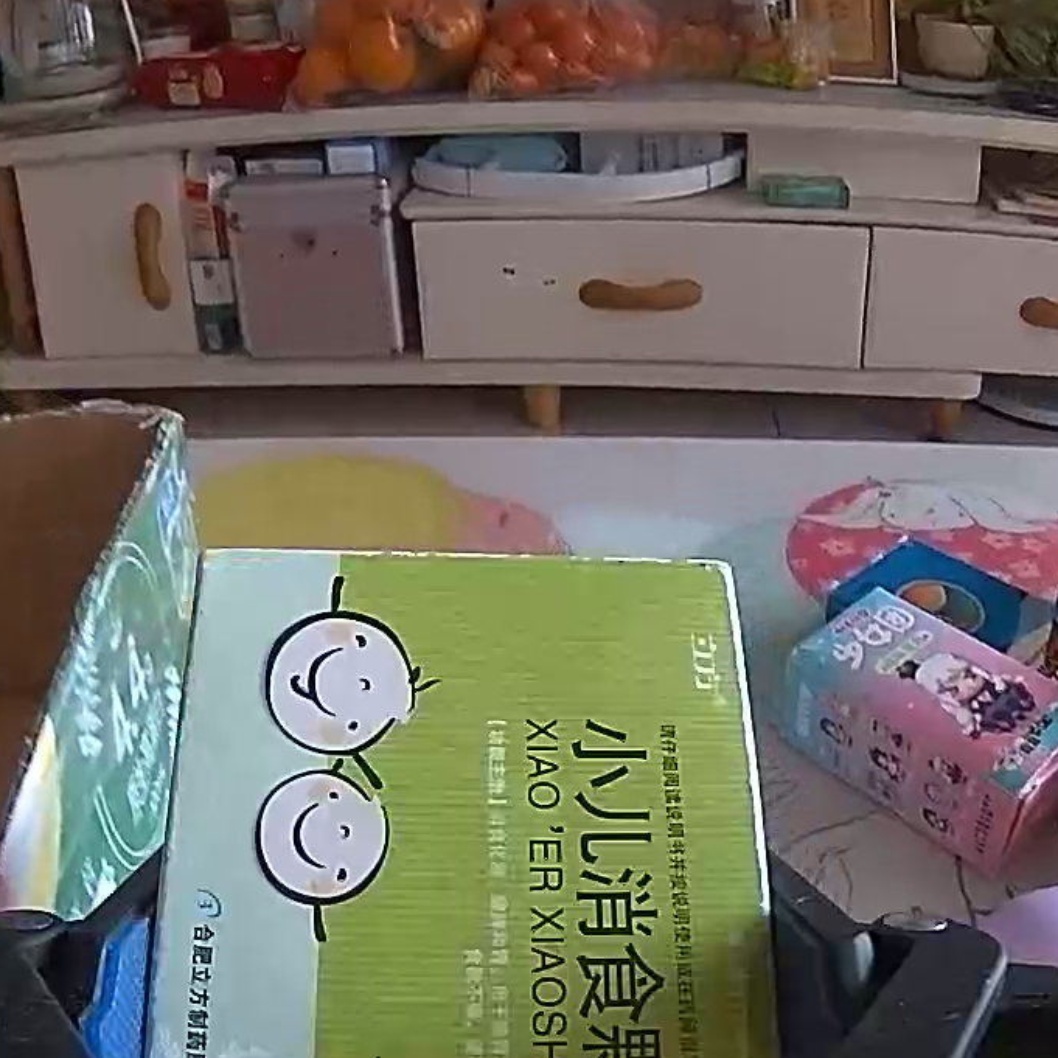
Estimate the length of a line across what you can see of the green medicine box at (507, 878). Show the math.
Physical size ≈ 5.8 cm
Edges: (170, 867), (766, 888)
Size in the image = √((766 − 170)² + (888 − 867)²) = 596 px
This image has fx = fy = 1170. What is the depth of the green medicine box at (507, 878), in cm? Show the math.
Depth = focal length × physical size / size in the image = 1170 × 5.8 / 596 = 11.4 cm
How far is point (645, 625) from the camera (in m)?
0.12
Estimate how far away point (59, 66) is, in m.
1.34
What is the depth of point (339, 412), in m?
1.48
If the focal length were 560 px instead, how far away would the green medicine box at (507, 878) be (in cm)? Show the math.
Depth = focal length × physical size / size in the image = 560 × 5.8 / 596 = 5.4 cm
